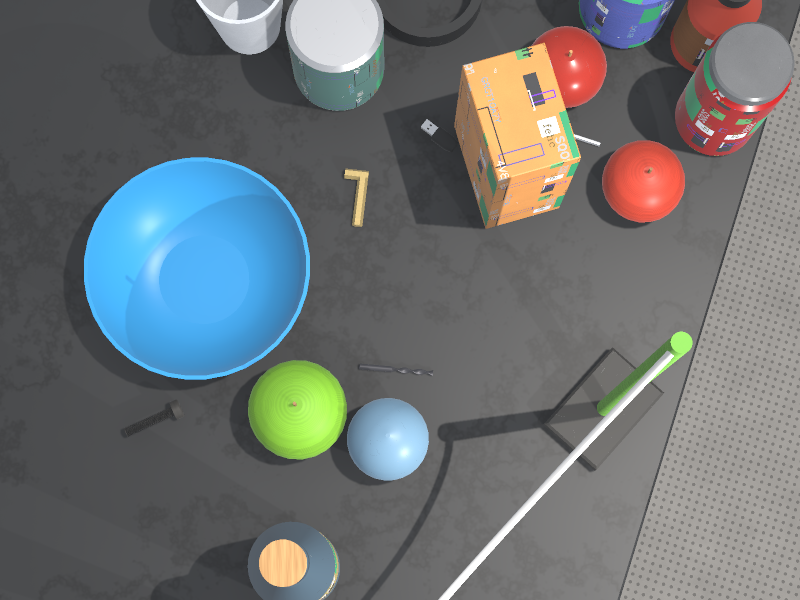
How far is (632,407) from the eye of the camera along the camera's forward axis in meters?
1.313

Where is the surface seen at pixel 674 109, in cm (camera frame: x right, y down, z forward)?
(22.3, -15.5, 136.9)

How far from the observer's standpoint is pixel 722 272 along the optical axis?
7.592ft

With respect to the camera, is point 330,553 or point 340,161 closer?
point 330,553

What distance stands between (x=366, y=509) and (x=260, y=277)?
20.1cm

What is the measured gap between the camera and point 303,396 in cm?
125.9

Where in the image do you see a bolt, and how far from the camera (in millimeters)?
[156, 418], 1314 millimeters

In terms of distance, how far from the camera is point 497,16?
1.382 metres

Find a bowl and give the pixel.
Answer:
(196, 268)

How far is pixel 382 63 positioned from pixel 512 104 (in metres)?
0.166

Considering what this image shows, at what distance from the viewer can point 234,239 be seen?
134.4 centimetres

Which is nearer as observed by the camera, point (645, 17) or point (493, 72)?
point (493, 72)

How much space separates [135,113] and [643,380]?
0.547 metres

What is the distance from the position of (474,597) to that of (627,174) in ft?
1.139

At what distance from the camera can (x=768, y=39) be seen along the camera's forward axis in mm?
1221

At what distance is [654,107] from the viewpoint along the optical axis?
1370 millimetres

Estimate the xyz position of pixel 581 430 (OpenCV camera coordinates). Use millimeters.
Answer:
(141, 101, 1310)

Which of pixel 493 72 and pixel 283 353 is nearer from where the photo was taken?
pixel 493 72

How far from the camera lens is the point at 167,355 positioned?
4.287 ft
